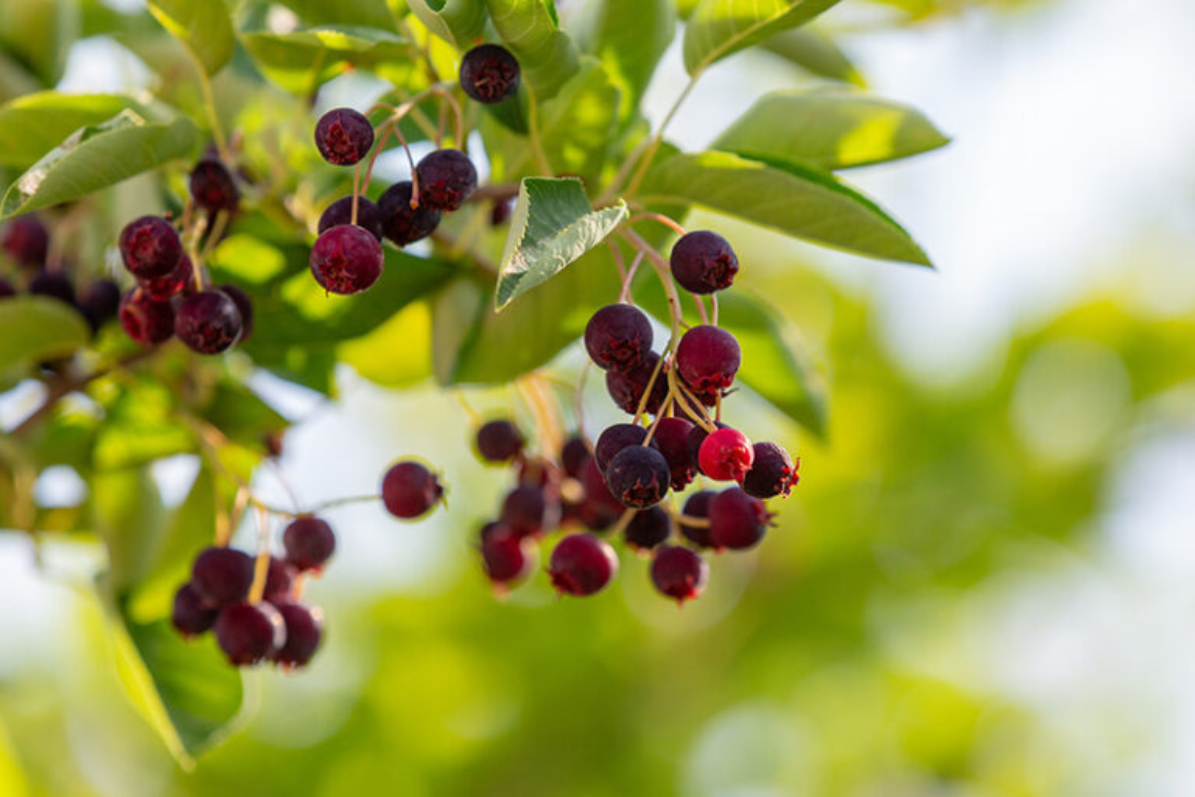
**Depth reading at the glossy dark fruit located at (346, 260)?**
roughly 0.243 m

**How far is the green leaf located at (784, 203) from me, looking through this camera?**
roughly 0.264 m

